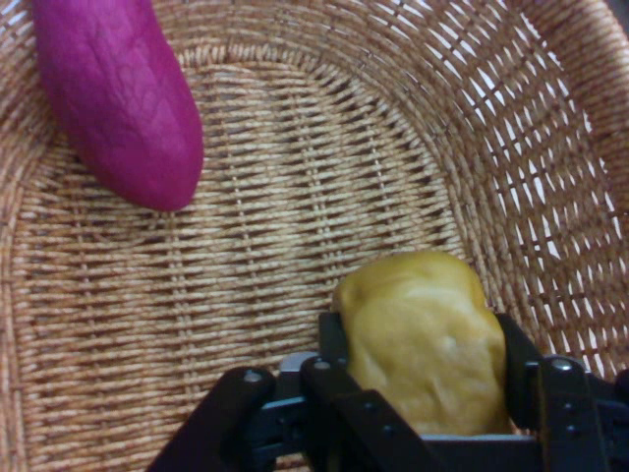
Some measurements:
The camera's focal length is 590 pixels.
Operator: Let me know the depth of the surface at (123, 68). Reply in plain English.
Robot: Depth: 20 centimeters.
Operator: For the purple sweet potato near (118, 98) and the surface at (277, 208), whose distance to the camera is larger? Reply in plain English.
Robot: I think the surface at (277, 208).
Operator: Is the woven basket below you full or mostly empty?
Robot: Mostly empty
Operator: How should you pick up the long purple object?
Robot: Grip it across its narrow width, near the middle, with gentle pressure.
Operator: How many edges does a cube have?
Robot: Twelve edges
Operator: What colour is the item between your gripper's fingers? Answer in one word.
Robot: Yellow
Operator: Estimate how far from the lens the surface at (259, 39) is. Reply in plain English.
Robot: I'd say 25 centimeters.
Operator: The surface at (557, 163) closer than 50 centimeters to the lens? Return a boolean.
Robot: True
